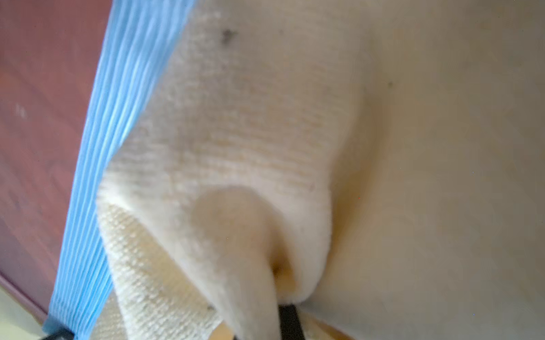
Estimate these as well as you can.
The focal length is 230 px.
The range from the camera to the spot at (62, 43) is 8.4 centimeters.
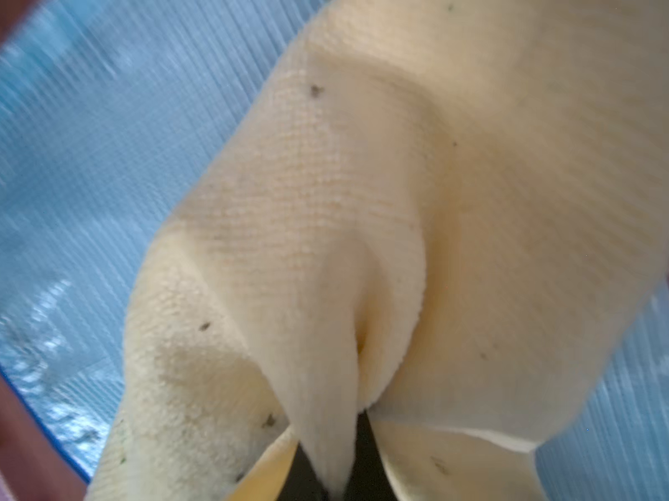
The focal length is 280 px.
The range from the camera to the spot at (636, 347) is 9.2 centimeters.
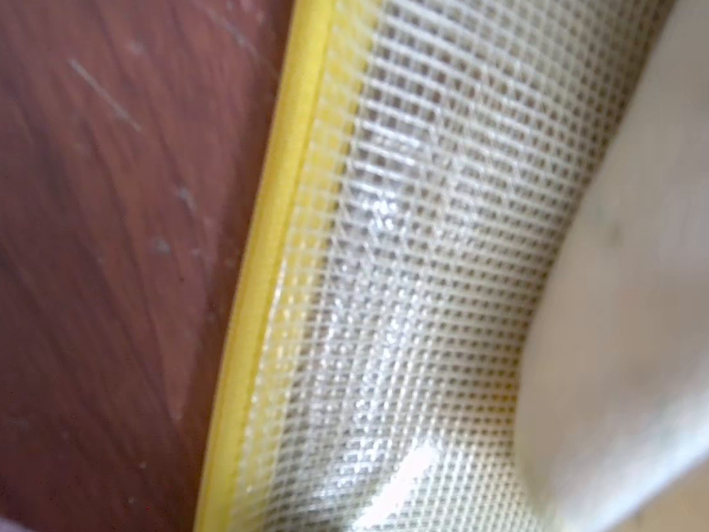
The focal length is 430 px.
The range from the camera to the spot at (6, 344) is 5.9 centimeters.
